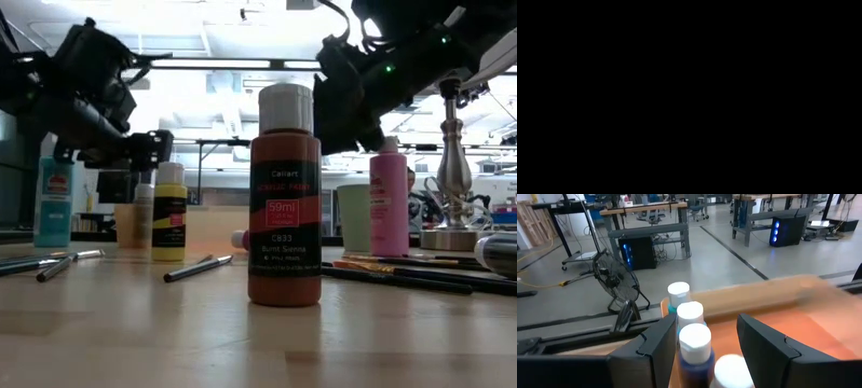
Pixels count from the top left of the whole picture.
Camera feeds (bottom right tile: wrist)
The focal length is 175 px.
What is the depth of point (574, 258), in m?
2.888
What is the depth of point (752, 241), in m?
3.437
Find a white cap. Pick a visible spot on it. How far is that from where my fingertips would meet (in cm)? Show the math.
Where the fingertips would meet: at (707, 323), depth ≈ 11.0 cm
White cap: at (695, 339), depth ≈ 14.2 cm
Ahead = object depth - fingertip depth = 14.2 - 11.0 = 3.2 cm
Right of the fingertips ≈ -0.6 cm
Down from the fingertips ≈ 1.9 cm
Distance = √(ahead² + right² + down²) = √(3.2² + (-0.6)² + 1.9²) = 3.8 cm
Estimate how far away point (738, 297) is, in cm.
29.1
